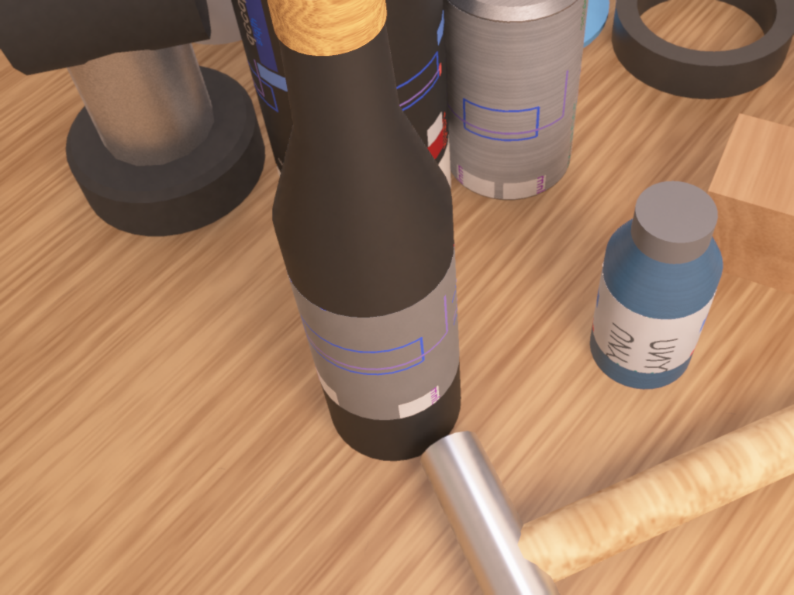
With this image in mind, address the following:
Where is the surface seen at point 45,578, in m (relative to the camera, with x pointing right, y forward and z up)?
(-0.147, 0.383, -0.117)

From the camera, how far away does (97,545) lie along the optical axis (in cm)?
39.0

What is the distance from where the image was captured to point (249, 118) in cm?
48.0

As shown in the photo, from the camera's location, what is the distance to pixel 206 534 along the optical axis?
0.389 metres

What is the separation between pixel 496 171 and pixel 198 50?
0.222 meters

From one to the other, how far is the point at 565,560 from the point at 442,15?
0.228 m

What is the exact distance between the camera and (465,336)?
0.434m

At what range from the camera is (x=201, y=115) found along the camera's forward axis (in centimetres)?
46.3

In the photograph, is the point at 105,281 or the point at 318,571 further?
the point at 105,281

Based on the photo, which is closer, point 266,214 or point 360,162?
point 360,162

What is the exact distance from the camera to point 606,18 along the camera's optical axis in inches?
21.62

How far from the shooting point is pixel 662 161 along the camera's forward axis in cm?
48.6

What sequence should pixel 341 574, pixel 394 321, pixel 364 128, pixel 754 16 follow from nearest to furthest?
pixel 364 128
pixel 394 321
pixel 341 574
pixel 754 16

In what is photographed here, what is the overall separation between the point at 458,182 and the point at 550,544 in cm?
21.0

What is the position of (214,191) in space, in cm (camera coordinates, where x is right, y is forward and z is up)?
(-9.3, 46.6, 5.4)

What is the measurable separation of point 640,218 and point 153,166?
0.249 m

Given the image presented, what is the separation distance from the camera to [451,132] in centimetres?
46.0
